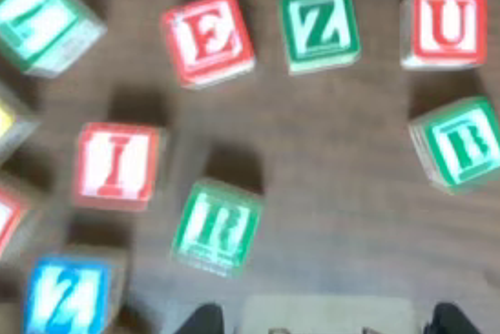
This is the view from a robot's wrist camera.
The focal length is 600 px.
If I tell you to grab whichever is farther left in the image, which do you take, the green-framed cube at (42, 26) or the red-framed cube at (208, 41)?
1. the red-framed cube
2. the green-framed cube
2. the green-framed cube
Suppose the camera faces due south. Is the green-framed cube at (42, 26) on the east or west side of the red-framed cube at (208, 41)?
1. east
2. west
1. east
